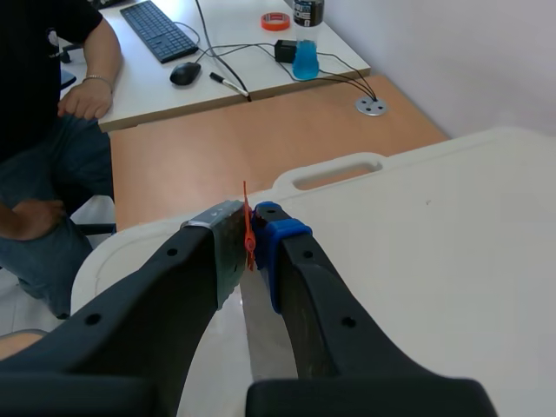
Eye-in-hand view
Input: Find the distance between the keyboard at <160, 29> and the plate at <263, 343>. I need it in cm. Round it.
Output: 103
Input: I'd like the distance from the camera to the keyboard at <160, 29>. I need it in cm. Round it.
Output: 99
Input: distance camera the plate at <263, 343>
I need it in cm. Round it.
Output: 26
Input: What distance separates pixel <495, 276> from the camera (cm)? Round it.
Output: 29
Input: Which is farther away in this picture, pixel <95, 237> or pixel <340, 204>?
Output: pixel <95, 237>
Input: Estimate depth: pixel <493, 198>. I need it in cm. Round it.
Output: 34
